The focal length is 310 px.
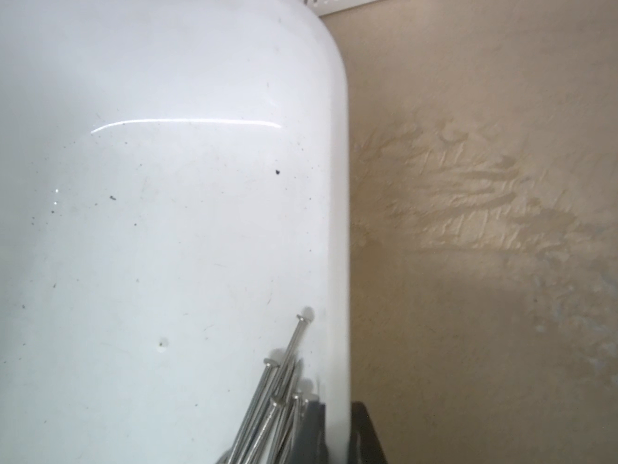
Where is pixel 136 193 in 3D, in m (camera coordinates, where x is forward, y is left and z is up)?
(0.171, 0.087, 0.018)

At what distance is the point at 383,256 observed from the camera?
137 mm

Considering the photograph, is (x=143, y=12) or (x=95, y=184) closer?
(x=143, y=12)

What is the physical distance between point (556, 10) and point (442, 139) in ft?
0.24

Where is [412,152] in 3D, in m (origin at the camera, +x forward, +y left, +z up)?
(0.145, -0.049, 0.035)

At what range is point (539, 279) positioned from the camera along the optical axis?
0.364ft

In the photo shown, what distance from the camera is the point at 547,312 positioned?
0.351 ft

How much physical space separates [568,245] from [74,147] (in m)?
0.24

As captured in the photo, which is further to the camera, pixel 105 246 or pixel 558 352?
pixel 105 246

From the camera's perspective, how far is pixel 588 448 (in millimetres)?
92

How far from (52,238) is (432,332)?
7.41 inches

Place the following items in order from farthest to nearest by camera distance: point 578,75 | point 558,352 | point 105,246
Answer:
point 105,246, point 578,75, point 558,352

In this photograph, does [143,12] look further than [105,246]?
No

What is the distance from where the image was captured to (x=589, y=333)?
100 mm

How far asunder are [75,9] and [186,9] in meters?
0.05

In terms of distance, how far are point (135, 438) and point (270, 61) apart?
0.16 m

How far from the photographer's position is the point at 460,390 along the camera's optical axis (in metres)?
0.11

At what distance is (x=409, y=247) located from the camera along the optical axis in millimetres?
134

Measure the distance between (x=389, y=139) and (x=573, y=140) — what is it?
7.5cm

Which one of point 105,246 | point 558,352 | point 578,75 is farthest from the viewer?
point 105,246

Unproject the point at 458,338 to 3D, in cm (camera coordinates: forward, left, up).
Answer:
(11.7, -5.9, -3.9)

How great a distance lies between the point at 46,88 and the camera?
0.17 metres

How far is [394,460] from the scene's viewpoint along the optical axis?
0.11 metres
